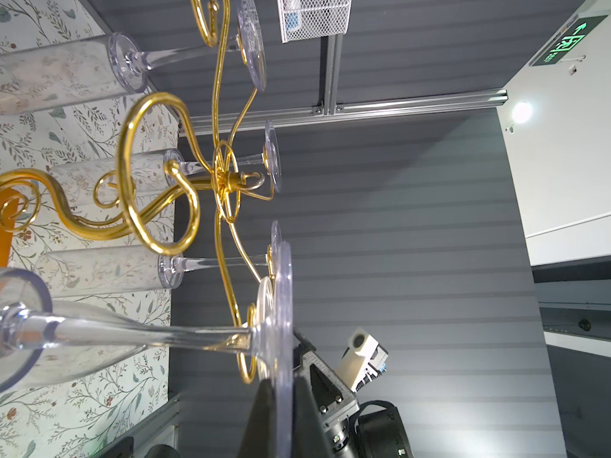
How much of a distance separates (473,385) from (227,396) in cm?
61.3

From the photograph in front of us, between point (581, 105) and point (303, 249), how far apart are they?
2.157 metres

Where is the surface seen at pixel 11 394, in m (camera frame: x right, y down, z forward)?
(-0.361, 0.190, 0.336)

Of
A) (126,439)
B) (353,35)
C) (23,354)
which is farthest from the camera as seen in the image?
(353,35)

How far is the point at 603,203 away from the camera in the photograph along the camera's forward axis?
1862 millimetres

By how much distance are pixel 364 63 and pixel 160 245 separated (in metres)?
0.766

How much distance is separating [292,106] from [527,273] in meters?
0.753

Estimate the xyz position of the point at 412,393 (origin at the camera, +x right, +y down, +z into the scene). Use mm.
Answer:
(258, 378, 758)

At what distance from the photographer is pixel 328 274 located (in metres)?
0.819

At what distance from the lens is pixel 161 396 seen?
0.675m

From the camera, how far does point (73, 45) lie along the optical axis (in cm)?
22.3

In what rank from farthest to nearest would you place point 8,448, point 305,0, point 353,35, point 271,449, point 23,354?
point 353,35 > point 305,0 > point 8,448 > point 23,354 > point 271,449

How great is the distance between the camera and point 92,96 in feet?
0.792

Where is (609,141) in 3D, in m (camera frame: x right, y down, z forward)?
(1.690, -0.460, 1.804)

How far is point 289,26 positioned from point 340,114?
428 mm

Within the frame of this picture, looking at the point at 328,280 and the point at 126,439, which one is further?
the point at 328,280

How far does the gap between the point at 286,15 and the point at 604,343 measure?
2451 millimetres

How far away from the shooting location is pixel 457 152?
873mm

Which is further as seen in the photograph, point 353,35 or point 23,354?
point 353,35

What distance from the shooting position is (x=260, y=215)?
85.7 cm

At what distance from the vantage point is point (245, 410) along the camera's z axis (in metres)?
0.760

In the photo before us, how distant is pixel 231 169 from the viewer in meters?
0.229

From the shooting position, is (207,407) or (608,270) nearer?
(207,407)
